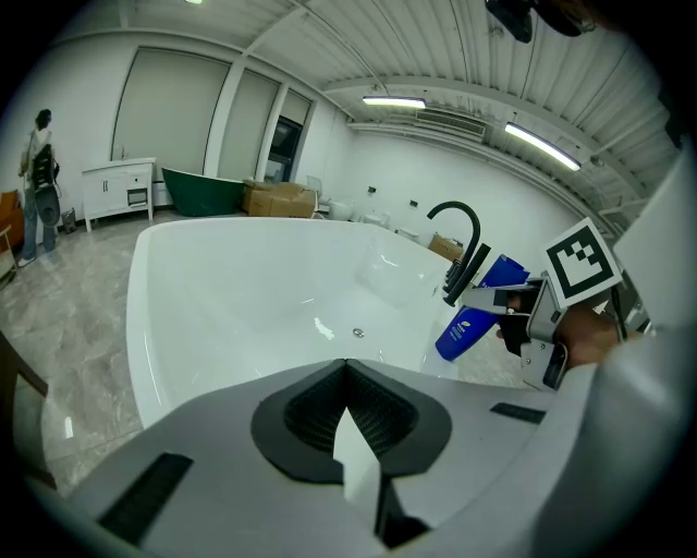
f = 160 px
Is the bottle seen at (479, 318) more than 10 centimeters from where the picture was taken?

yes

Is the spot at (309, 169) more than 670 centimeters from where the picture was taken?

no

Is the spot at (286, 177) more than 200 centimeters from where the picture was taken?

yes

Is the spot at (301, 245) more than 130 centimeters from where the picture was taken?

no

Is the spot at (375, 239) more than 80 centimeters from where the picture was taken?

yes

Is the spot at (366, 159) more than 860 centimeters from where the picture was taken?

no

